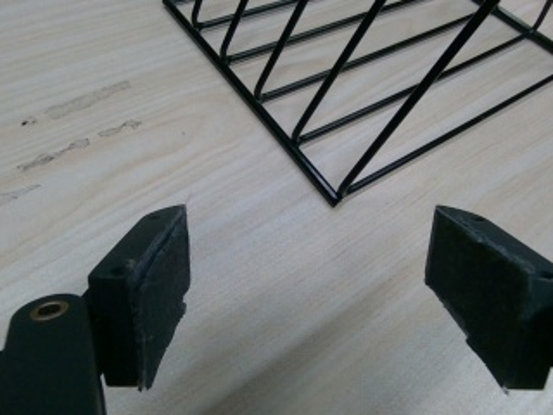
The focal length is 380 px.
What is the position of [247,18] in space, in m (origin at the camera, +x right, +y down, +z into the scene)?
(-0.017, -0.112, 0.220)

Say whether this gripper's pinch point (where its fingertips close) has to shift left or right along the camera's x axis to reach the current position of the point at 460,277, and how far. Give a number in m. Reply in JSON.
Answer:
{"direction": "right", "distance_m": 0.033}

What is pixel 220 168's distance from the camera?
16.1 cm

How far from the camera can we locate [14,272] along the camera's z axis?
12.9cm

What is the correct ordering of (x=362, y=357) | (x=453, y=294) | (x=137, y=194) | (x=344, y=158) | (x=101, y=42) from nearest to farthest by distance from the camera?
1. (x=453, y=294)
2. (x=362, y=357)
3. (x=137, y=194)
4. (x=344, y=158)
5. (x=101, y=42)

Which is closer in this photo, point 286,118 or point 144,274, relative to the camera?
point 144,274

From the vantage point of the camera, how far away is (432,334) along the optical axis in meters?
0.13

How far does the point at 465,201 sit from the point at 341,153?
0.192 ft

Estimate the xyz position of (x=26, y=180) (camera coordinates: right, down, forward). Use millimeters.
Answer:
(-100, -11, 149)

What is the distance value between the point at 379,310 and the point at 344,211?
42mm

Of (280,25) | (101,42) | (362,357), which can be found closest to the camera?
(362,357)

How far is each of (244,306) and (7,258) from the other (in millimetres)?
86

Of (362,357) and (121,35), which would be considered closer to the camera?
(362,357)

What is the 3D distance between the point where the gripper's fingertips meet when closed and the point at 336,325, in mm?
40

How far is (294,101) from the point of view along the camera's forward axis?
0.19m

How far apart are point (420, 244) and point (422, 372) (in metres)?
0.05

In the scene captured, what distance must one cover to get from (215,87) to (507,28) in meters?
0.20

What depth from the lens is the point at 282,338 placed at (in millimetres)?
126

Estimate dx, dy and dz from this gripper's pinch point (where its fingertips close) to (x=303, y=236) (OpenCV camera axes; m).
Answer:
(0.000, 0.005, 0.035)

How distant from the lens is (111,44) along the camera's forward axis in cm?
19.7

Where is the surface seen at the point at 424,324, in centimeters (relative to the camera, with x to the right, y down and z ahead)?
(5.3, 4.2, 13.3)

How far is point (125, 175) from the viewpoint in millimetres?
154

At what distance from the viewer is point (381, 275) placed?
0.14m

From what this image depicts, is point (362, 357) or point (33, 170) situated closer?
point (362, 357)

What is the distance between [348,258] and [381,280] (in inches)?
0.57

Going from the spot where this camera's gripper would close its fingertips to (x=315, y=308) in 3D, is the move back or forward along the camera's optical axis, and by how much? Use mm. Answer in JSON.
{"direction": "forward", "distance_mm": 20}

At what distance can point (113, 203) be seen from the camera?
0.482ft
